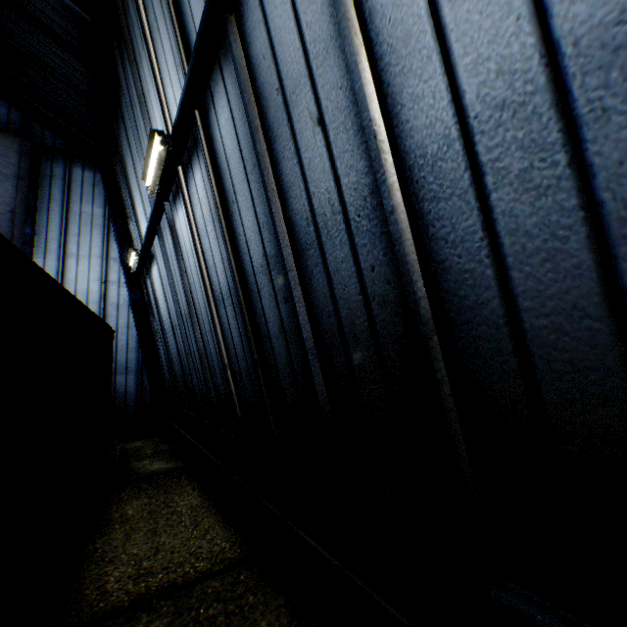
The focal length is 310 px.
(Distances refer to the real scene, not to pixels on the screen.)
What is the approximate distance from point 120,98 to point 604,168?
11.8m

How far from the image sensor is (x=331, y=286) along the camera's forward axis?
2.80 meters

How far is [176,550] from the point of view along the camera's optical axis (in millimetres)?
4227

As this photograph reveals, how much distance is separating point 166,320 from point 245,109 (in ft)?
26.7

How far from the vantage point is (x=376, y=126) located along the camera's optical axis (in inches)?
78.8

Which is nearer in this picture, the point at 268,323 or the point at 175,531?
the point at 268,323

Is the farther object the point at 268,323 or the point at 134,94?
the point at 134,94

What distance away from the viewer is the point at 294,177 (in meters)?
2.95

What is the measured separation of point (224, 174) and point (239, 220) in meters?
0.69

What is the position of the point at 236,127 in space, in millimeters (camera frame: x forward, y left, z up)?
(3688, 905, 2184)

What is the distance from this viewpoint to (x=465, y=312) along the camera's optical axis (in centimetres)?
183

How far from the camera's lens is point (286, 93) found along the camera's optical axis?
110 inches

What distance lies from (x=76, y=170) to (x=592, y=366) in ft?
51.5

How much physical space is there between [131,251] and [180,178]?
5.29m

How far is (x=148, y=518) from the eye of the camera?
5148 mm

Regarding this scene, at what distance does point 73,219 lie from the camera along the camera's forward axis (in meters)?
11.6

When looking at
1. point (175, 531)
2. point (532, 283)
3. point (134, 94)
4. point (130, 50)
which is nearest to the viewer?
point (532, 283)

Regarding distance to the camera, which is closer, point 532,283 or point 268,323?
point 532,283

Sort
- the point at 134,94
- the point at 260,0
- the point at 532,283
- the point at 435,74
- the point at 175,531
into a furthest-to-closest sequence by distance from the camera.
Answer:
the point at 134,94, the point at 175,531, the point at 260,0, the point at 435,74, the point at 532,283

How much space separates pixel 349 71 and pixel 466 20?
856mm

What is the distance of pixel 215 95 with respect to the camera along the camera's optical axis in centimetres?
399

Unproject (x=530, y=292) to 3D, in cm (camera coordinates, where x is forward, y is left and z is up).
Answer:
(154, -107, 10)

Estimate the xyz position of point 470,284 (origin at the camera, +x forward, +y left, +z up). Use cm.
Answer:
(177, -89, 16)
